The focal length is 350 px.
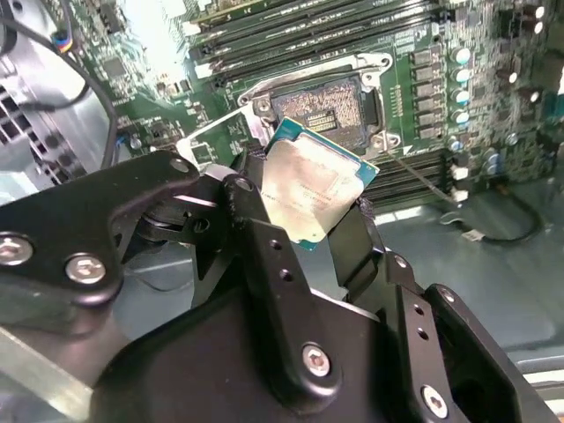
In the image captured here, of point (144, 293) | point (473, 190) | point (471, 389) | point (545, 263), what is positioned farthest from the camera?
point (144, 293)

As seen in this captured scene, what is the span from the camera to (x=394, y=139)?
0.251 metres

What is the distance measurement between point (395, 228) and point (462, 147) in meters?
0.077

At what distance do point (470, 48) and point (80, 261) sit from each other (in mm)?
243

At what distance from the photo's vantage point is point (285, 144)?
13.3 centimetres

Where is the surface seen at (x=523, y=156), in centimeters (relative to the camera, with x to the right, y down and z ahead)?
(18.0, -4.0, 25.7)

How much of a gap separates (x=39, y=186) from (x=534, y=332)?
0.277 m

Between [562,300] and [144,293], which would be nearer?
[562,300]

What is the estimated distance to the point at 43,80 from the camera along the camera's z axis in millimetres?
244

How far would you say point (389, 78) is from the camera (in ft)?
0.742

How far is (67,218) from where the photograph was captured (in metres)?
0.067

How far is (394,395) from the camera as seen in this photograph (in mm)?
69

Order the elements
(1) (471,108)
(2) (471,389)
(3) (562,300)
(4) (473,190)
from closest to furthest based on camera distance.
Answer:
(2) (471,389) < (3) (562,300) < (1) (471,108) < (4) (473,190)

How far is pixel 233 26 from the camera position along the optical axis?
207 mm

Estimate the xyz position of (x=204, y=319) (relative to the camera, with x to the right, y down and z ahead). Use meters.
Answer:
(-0.014, 0.021, 0.067)

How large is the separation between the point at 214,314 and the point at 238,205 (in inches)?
1.50

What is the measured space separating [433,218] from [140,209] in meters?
0.245

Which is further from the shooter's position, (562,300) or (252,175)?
(562,300)

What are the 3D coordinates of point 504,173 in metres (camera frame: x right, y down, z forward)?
(0.171, -0.028, 0.265)

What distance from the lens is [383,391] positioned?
0.234 ft

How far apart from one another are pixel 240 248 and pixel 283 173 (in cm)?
5.9

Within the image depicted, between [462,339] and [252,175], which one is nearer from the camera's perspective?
[462,339]

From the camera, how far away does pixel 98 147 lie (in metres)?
0.273
